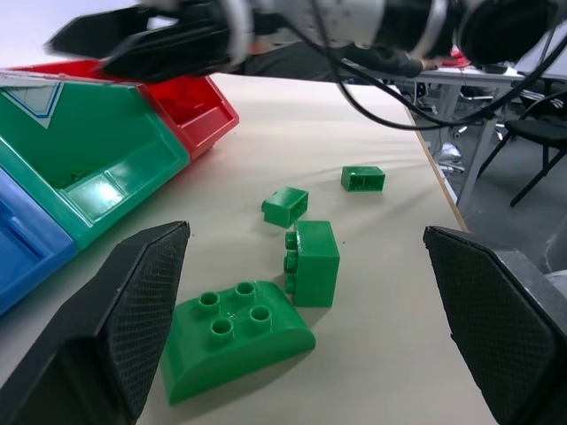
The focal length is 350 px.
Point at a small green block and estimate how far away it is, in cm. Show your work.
Position in the image: (357, 179)
Opposite edges: (341, 178), (384, 178)
Span in the image = 384 - 341 = 43 px
Actual span ≈ 3.6 cm
Distance = focal length · actual span / span in the image = 350 · 3.6 / 43 = 29.3 cm
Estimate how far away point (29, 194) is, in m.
0.156
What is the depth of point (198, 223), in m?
0.239
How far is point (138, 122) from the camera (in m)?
0.255
